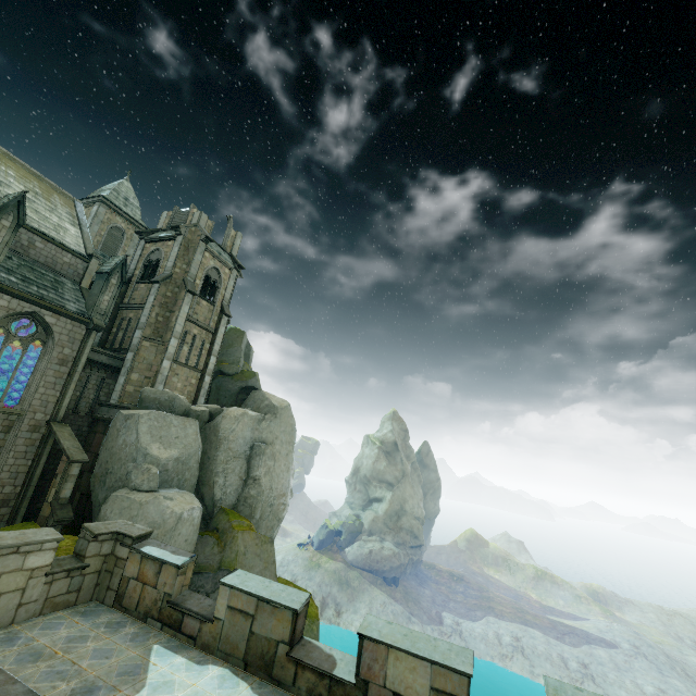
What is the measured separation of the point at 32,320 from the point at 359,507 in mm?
61398

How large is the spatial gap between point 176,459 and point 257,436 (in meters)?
6.57

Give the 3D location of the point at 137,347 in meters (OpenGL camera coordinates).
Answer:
(-14.56, 0.04, -24.08)

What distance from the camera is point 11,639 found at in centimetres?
774

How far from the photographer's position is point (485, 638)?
4738 cm

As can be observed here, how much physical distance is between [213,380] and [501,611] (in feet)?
182

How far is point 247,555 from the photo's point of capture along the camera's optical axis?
20.5m

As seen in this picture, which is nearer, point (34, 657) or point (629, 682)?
point (34, 657)

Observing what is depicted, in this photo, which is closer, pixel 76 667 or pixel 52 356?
pixel 76 667

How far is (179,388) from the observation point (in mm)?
26484

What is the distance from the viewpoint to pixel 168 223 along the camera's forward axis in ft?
97.9

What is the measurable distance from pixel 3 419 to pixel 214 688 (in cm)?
1973

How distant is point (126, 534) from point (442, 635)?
5409cm

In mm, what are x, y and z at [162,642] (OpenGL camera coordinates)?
(-4579, -7264, -8594)

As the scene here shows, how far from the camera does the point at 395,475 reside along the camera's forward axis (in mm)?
67750

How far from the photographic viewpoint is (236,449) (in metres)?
24.6

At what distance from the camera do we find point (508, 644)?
152 feet

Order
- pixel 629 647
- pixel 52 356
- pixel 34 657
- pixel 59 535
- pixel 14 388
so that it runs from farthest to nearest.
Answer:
1. pixel 629 647
2. pixel 14 388
3. pixel 52 356
4. pixel 59 535
5. pixel 34 657

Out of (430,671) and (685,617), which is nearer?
(430,671)

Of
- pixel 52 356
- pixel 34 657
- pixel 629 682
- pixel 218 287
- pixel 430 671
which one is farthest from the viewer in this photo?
pixel 629 682

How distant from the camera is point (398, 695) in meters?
6.90

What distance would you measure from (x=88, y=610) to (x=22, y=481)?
48.7ft

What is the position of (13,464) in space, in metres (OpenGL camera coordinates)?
(-18.20, -6.36, -18.94)
